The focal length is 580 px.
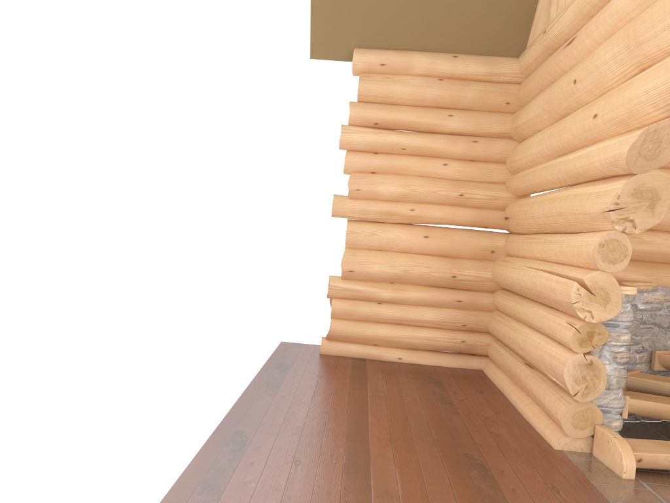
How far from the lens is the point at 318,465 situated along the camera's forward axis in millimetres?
4381

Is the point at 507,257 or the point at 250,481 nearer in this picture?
the point at 250,481

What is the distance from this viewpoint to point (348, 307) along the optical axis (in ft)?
27.3

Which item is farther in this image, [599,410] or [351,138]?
[351,138]

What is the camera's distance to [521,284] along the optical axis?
6.52 metres

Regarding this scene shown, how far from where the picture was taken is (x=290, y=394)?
620 cm

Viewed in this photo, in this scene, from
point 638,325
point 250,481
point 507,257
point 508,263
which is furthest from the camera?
point 507,257

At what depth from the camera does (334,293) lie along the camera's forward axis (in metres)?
8.33

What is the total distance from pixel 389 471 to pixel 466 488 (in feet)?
1.88

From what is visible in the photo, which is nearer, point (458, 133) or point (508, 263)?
point (508, 263)

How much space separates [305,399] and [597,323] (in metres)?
2.93

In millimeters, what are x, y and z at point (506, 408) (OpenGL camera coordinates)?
(1879, -1721, -6372)

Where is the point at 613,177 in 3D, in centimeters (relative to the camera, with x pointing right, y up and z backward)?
(239, 63, -498)

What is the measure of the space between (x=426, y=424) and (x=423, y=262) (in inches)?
120

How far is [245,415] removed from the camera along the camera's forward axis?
17.7ft

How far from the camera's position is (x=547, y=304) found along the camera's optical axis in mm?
6093

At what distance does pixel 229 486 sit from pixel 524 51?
6667 millimetres

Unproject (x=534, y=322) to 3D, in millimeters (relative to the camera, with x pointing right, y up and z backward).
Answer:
(2138, -759, -6207)

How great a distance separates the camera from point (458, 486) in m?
4.23

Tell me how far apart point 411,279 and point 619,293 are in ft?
11.4

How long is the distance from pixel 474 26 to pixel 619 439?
5.54m

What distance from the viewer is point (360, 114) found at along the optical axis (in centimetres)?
810

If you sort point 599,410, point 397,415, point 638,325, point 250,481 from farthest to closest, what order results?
point 638,325, point 397,415, point 599,410, point 250,481
